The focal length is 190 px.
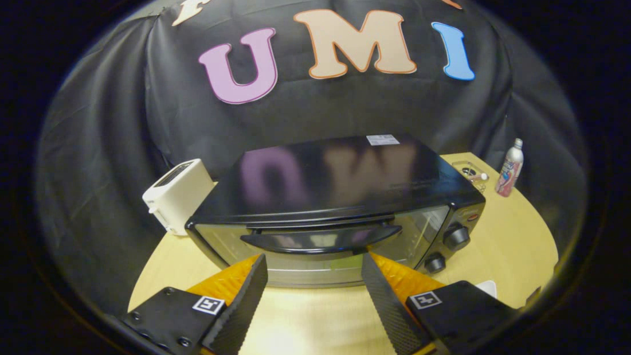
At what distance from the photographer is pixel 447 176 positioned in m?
0.180

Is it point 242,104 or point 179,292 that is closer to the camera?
point 179,292

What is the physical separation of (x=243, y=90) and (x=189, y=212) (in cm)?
48.5

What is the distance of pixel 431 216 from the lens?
15.3 cm

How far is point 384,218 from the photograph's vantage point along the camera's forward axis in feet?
0.492

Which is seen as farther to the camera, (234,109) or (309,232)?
(234,109)

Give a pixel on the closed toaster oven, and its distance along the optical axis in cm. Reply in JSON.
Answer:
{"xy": [340, 199], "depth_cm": 17.7}

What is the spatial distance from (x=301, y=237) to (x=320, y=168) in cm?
11.4

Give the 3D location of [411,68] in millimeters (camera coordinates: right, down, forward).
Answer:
(326, -434, 478)

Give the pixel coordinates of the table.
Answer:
(311,326)

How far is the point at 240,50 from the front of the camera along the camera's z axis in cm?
46.3

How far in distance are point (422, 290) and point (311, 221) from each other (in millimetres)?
109

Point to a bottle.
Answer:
(509, 168)

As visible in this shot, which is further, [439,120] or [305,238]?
[439,120]

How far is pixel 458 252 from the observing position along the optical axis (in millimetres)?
261

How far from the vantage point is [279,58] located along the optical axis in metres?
0.487

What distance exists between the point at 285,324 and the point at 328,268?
14.8cm

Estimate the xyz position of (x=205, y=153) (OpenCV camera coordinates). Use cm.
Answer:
(-47.0, -12.3, 70.3)

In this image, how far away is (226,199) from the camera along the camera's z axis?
0.207 meters

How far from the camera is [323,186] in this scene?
20.2 centimetres

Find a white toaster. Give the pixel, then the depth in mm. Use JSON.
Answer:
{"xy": [177, 195], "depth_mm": 396}
